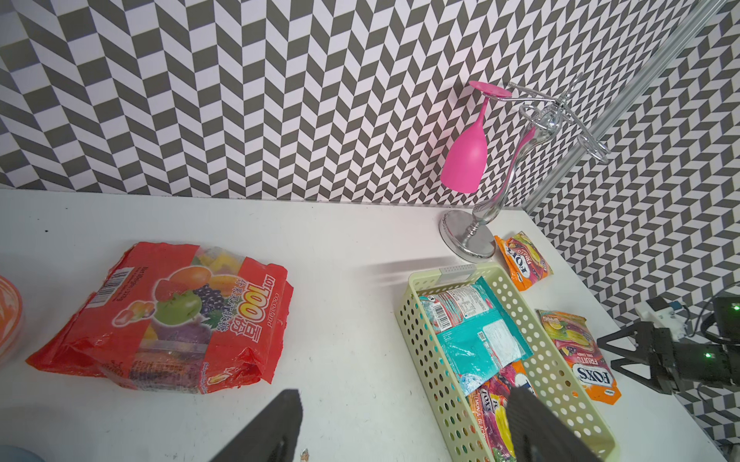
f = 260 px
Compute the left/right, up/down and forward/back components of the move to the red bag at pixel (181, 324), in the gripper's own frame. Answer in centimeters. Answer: 20.8 centimeters left; 9.5 centimeters down; 13.5 centimeters forward
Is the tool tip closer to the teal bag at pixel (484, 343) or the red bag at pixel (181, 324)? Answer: The red bag
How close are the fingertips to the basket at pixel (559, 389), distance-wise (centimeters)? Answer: 43.4 centimeters
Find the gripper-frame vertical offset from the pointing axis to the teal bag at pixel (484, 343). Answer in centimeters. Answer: 20.5 centimeters down
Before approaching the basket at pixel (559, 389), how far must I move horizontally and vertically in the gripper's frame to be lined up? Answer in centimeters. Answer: 26.3 centimeters right; 28.0 centimeters down
